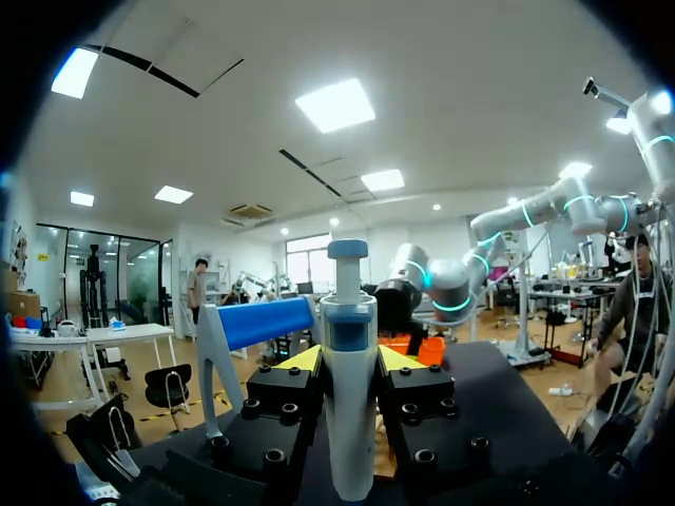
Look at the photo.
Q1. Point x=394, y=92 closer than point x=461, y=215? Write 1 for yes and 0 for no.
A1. 1

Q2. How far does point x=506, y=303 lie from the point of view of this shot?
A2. Depth: 378 centimetres.

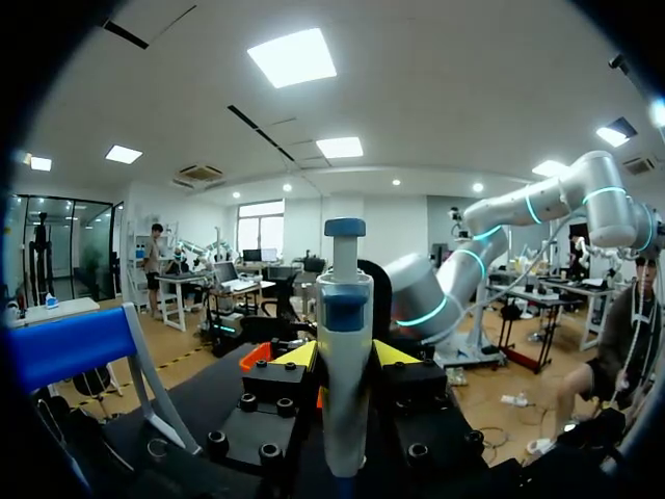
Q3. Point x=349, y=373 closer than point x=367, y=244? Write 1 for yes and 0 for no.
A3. 1

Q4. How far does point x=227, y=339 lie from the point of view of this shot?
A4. Depth: 225 centimetres.

